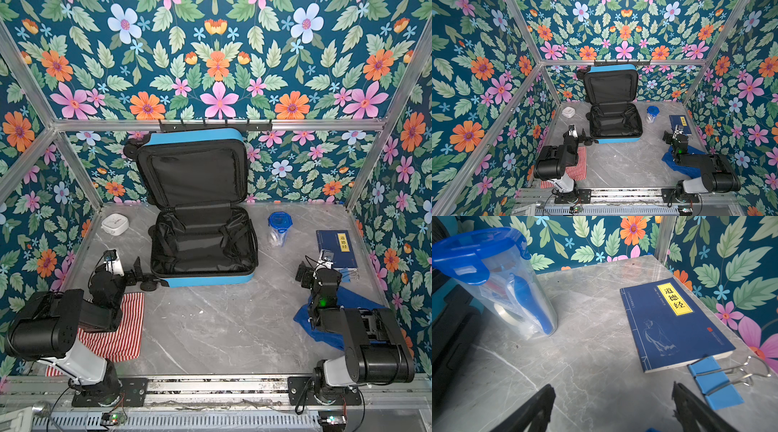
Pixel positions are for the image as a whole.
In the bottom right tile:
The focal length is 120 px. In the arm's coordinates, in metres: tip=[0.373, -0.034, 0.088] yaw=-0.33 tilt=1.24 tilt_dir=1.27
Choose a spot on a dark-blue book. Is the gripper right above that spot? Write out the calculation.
Dark-blue book: at (673, 326)
Spot straight below the gripper: (615, 410)
Offset right in the image ~ 0.105 m
Offset up in the image ~ 0.108 m
Image right, in the arm's axes = (cos(yaw), sin(yaw)) = (cos(-0.33), sin(-0.33)) = (0.946, -0.324)
Image up, in the arm's axes = (-sin(yaw), cos(yaw)) = (0.324, 0.946)
Move = offset right * image right + offset up * image up = 0.105 * (0.946, -0.324) + 0.108 * (0.324, 0.946) = (0.134, 0.068) m
Goal = tip + move = (0.373, -0.034) + (0.134, 0.068) = (0.507, 0.034) m
Length of the move = sqrt(0.134**2 + 0.068**2) = 0.150 m
Lined up (within 0.02 m)? 0.150 >= 0.02, so no
